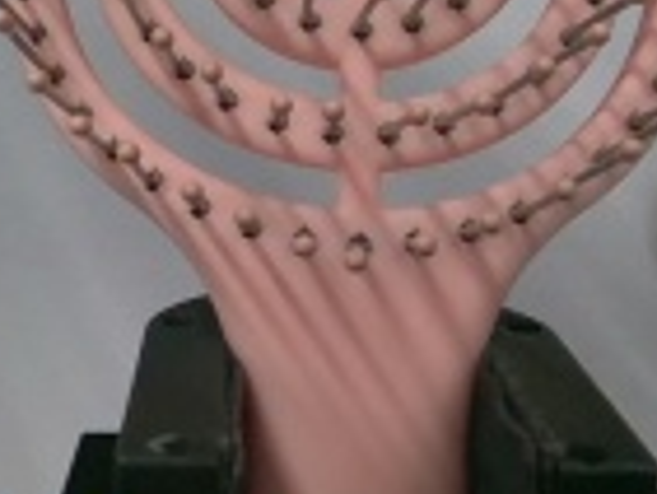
Q: Estimate depth: the pink brush at <351, 95>. Tell me briefly.
A: Roughly 8 cm.
Q: Which sits in front relative to the camera, the surface at <109, 407> or the surface at <202, 258>? Answer in a sentence.
A: It's the surface at <202, 258>.
Q: Along the viewing direction, how far away is the surface at <309, 286>? Answer in a sentence.
A: The camera is 9 cm from the surface at <309, 286>.
Q: Depth estimate for the surface at <202, 198>, please. Answer in a sentence.
A: The surface at <202, 198> sits about 8 cm away.
Q: how far away is the surface at <328, 389> from the camera in this shot
Tell me briefly.
A: Close to 9 cm.
Q: What distance separates the surface at <538, 463> from the camera? Answer in a sentence.
A: I'd estimate 7 cm.
